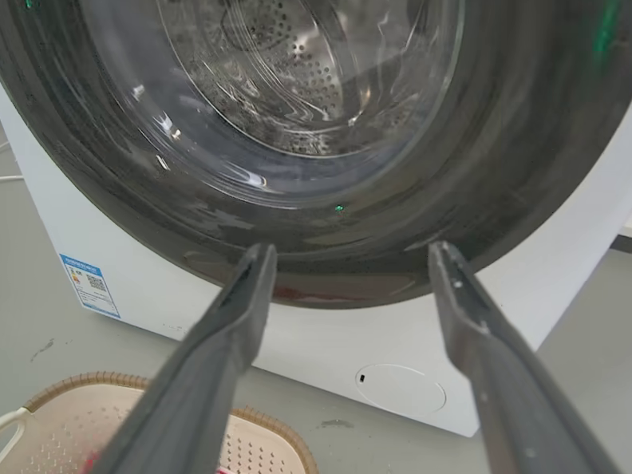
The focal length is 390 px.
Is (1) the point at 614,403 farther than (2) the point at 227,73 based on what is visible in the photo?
Yes

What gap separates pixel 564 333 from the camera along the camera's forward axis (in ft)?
2.287

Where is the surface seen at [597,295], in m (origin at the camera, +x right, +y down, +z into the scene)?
(0.591, 0.124, 0.776)

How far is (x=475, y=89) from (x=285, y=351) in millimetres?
410

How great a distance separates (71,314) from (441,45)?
27.63 inches

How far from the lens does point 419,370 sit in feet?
1.527

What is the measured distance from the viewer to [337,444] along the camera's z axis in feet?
1.742

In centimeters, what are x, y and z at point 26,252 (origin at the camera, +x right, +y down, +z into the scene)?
(-56.6, 3.0, 79.4)

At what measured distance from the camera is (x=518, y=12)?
0.674ft

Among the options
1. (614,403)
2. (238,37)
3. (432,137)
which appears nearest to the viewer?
(432,137)

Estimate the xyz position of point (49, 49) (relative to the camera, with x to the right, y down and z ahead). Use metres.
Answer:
(-0.225, -0.159, 0.337)

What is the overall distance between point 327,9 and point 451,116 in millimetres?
135

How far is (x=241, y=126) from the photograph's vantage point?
0.384m

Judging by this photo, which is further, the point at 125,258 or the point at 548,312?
the point at 125,258

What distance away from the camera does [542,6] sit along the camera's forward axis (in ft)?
0.646

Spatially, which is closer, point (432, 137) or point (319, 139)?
point (432, 137)

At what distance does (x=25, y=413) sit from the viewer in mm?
389

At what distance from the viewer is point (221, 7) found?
33.2 cm

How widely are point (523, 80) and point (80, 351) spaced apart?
0.686 m

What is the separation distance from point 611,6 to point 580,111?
53 mm

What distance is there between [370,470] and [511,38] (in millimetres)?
512

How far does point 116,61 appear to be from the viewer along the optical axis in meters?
0.352

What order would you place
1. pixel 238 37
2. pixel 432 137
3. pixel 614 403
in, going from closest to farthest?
1. pixel 432 137
2. pixel 238 37
3. pixel 614 403
